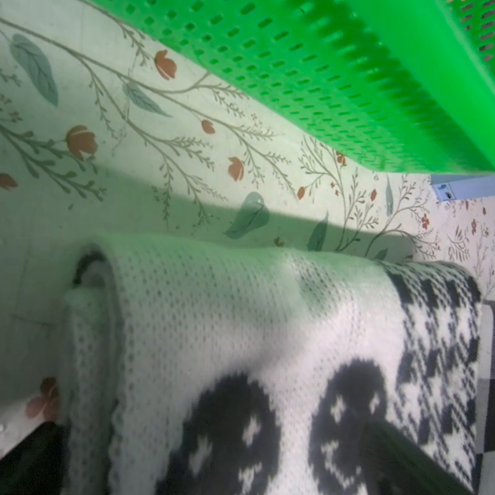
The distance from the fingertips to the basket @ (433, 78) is 0.111 m.
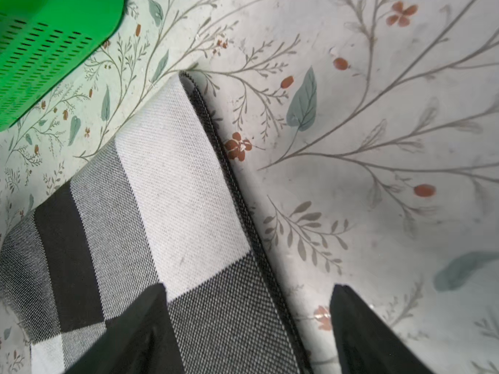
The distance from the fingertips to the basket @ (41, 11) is 0.234 m.
